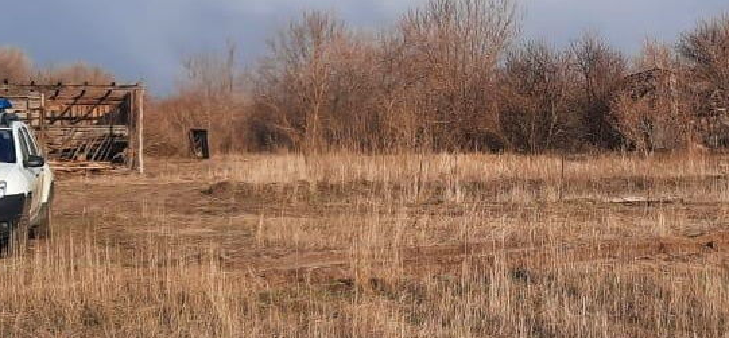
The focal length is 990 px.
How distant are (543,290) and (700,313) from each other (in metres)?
1.57

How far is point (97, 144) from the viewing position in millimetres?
31296

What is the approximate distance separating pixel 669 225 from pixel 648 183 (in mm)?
8661

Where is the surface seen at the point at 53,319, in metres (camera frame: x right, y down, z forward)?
(-2.30, 1.14, 7.92)

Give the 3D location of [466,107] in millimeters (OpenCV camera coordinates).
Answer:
(3994, -2398, 38020)

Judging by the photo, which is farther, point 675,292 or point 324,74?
point 324,74

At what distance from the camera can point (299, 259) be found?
11153mm

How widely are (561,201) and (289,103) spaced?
26.4m

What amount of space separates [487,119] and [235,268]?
27.1 m

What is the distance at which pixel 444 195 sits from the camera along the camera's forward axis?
1947cm

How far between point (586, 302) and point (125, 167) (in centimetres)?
2354

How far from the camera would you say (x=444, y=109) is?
38100 mm

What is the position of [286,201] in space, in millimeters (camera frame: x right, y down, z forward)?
(-1437, 621, 19377)

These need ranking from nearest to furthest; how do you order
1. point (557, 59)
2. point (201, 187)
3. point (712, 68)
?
point (201, 187) → point (712, 68) → point (557, 59)

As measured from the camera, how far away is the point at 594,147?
1331 inches

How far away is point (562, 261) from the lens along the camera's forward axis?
1002cm

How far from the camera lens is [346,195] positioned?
19.9 metres

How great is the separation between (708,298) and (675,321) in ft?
1.98

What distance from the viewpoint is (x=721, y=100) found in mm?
30279

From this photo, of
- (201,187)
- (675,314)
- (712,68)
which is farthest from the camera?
(712,68)

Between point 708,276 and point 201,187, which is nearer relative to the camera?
point 708,276

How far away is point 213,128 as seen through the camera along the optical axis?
4460 centimetres

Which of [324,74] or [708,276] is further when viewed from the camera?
[324,74]
